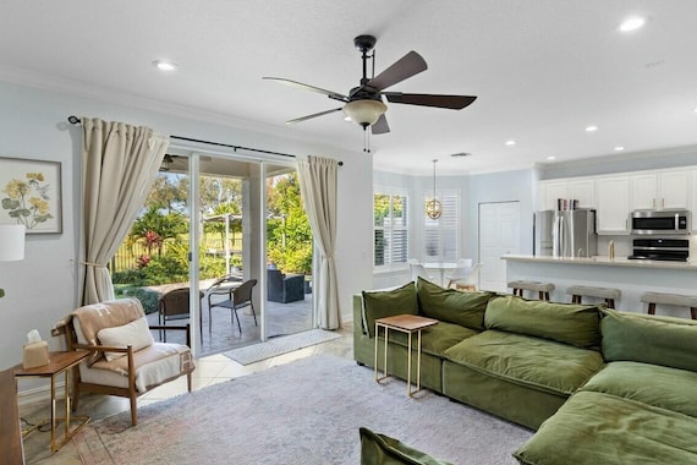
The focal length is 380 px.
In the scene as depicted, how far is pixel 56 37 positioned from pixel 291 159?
288 cm

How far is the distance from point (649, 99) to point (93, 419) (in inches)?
231

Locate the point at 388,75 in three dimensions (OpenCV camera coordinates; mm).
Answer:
(237, -941, 2291)

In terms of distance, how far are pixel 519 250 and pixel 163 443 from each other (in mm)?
7149

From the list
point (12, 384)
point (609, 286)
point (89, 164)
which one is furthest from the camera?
point (609, 286)

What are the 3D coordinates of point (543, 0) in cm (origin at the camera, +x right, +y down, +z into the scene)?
(112, -134, 222)

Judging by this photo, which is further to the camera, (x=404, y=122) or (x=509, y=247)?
(x=509, y=247)

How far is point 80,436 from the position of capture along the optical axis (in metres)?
2.66

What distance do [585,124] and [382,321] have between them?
367cm

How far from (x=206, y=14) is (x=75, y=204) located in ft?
7.40

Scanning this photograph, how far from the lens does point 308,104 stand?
4.05m

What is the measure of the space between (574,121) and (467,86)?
2.05 metres

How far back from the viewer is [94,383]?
9.46 ft

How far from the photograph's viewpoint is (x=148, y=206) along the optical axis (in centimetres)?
401

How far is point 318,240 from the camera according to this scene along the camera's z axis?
5.38 meters

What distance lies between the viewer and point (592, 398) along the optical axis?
2198 mm

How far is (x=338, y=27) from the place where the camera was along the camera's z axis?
2489 mm

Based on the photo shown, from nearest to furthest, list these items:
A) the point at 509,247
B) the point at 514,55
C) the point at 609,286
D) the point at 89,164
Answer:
the point at 514,55 → the point at 89,164 → the point at 609,286 → the point at 509,247

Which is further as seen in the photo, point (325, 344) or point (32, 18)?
point (325, 344)

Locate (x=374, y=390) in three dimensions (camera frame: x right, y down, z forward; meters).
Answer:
(0.24, 1.43, 3.42)

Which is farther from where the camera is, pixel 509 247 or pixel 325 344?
pixel 509 247

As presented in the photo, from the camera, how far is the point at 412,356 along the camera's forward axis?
3.50 meters

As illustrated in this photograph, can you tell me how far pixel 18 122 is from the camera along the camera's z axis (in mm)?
3174
